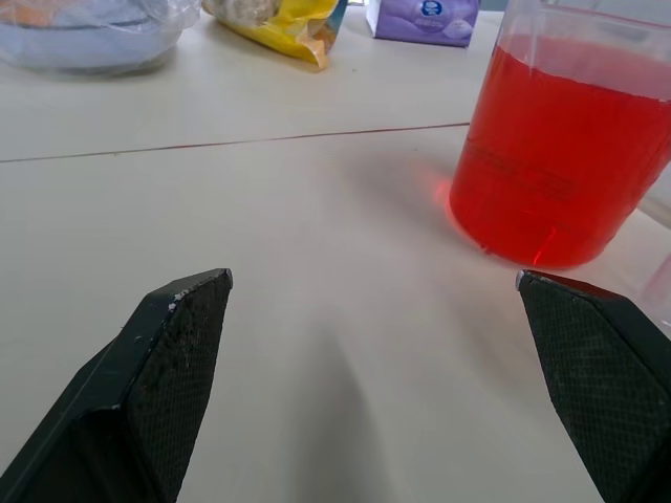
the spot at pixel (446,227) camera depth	0.210 m.
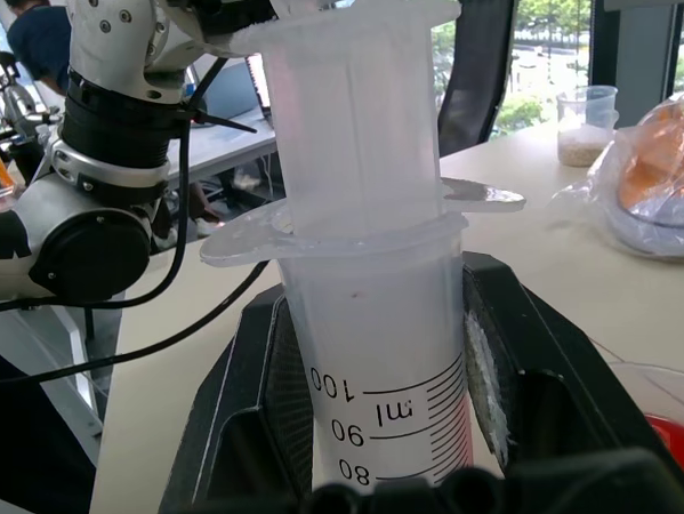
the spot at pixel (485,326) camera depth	0.071 m.
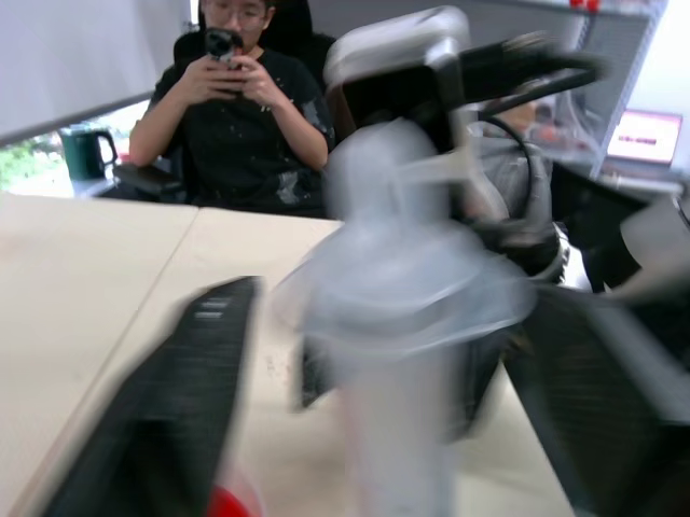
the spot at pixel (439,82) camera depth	0.140 m.
